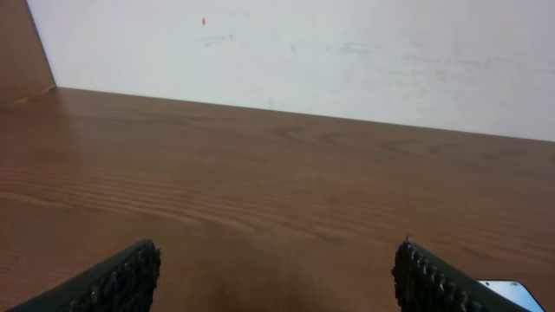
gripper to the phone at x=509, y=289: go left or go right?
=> Right.
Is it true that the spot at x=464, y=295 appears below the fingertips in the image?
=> Yes.
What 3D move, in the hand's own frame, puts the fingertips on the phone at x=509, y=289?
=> 22.9 centimeters to the right, 17.0 centimeters down, 12.1 centimeters forward.
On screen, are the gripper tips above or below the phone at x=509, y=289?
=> Above.
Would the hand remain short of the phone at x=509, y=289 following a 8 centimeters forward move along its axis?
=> Yes
